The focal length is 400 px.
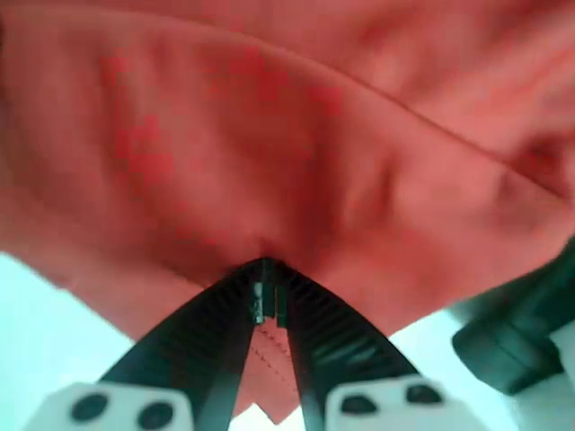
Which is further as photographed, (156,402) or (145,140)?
(145,140)

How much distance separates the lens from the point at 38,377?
0.442ft

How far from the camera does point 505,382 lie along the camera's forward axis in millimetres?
118

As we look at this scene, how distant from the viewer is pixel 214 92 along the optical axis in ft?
0.358

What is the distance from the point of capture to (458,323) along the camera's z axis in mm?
129

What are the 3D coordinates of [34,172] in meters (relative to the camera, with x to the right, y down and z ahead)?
(-0.072, -0.012, 0.113)

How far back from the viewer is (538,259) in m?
0.111

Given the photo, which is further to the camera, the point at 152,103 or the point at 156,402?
the point at 152,103

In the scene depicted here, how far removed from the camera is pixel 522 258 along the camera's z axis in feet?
0.366

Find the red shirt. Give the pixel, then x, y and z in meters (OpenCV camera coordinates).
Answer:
(270,153), at (-0.007, -0.018, 0.115)

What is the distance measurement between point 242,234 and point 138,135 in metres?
0.040

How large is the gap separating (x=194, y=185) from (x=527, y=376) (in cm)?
11.1

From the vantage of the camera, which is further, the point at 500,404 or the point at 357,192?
the point at 500,404

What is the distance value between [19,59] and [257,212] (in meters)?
0.073

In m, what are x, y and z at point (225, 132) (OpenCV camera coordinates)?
(-0.020, -0.023, 0.113)

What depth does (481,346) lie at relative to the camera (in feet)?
0.375

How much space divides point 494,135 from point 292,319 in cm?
7.3

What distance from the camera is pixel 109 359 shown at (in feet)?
0.436
